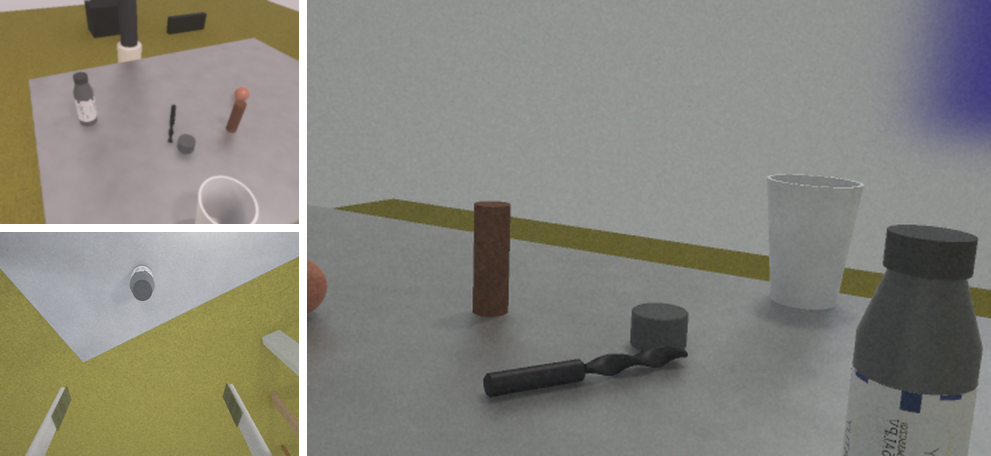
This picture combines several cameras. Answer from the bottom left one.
the bottle at pixel [142, 283] depth along approach from the fingertips (millimeters): 208
the bottle at pixel [142, 283] offset from gripper (L/R) (millimeters): left 5
in-hand camera vertical offset from the gripper axis to the bottle at pixel [142, 283] (millimeters): up 15
